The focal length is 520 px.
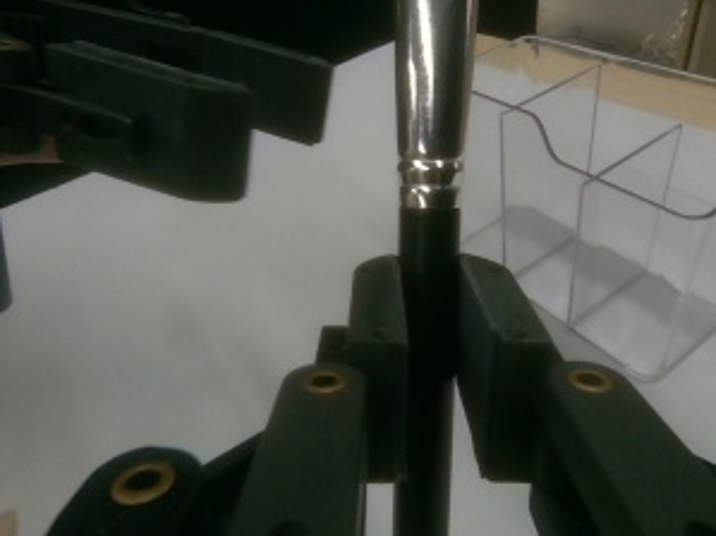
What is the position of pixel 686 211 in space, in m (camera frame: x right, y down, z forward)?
(0.146, -0.025, 0.223)

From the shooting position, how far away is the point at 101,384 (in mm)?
274

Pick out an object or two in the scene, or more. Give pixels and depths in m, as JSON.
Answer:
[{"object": "makeup brush", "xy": [425, 156], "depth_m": 0.081}]

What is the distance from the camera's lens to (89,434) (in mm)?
252

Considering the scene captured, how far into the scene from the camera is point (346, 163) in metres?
0.40

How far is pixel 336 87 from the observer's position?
50.3cm

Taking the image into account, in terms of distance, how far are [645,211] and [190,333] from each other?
0.23 metres

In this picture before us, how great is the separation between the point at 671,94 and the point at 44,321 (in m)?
0.35

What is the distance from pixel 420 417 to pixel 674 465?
1.84 inches

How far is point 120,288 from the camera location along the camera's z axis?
0.33 metres

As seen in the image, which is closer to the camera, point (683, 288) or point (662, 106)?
point (683, 288)

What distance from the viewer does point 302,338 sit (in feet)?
0.89

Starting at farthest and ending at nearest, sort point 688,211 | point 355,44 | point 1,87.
point 355,44, point 688,211, point 1,87

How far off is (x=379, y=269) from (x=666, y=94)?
18.5 centimetres

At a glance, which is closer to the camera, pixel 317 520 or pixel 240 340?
pixel 317 520

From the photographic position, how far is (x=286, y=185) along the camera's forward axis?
387 millimetres

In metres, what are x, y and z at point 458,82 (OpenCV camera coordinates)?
(0.016, -0.029, 0.080)

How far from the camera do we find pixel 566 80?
8.59 inches
